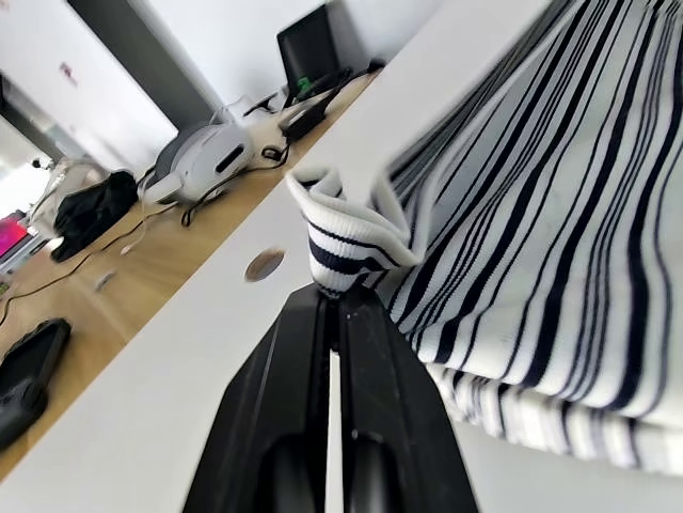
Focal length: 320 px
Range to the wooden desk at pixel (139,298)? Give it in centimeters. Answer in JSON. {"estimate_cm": 44.3}
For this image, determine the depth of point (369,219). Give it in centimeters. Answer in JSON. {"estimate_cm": 7.7}
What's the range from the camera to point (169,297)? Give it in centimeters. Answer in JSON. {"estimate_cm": 39.4}
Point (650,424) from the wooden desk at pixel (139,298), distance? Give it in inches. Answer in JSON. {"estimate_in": 20.1}
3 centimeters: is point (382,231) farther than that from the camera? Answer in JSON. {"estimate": true}
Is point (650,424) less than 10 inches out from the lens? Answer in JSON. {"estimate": true}
